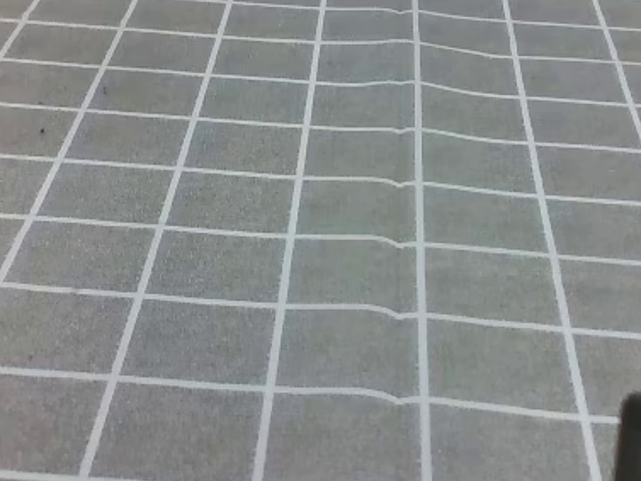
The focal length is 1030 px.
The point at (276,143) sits 42.1 centimetres from the camera.
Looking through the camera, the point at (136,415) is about 29.9 centimetres away.
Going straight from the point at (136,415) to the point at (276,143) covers 15.6 centimetres.
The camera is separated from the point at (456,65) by 48.2 centimetres.
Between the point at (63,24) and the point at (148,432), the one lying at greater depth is the point at (63,24).
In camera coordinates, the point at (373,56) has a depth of 48.5 centimetres.
